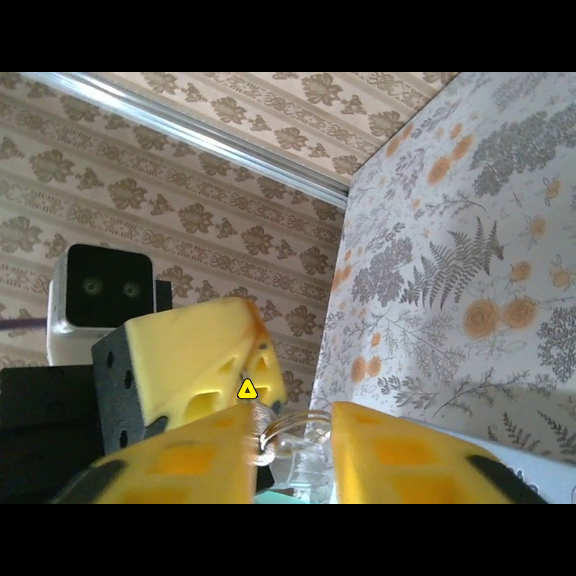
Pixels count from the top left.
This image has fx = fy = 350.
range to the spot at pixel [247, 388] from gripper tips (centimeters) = 2.3
